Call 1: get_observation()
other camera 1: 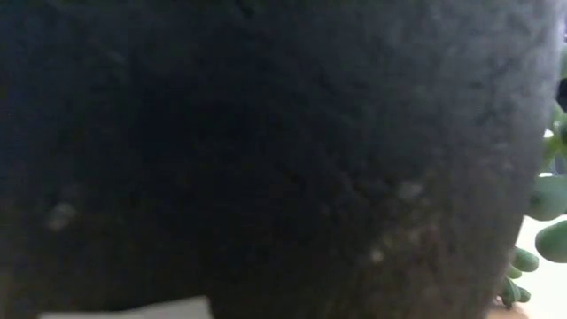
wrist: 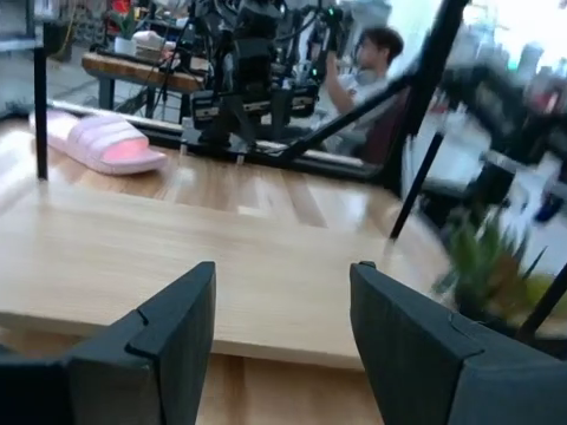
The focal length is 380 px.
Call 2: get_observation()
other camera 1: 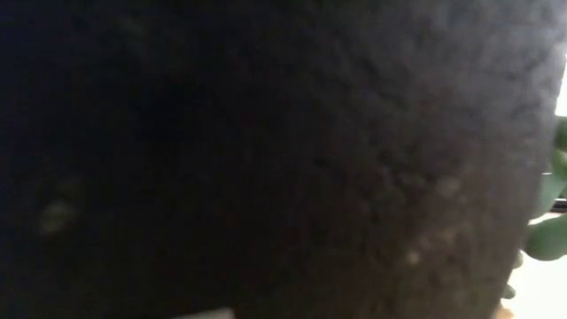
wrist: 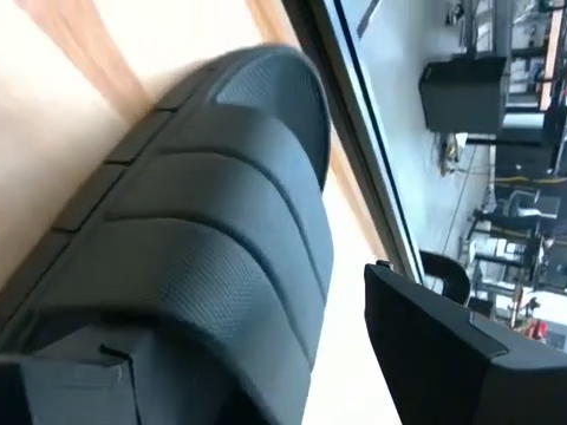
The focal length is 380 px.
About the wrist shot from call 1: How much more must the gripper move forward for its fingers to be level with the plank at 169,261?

around 0.191 m

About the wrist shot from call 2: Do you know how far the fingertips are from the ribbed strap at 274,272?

around 0.012 m

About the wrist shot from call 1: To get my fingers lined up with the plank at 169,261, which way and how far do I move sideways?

left by 0.081 m

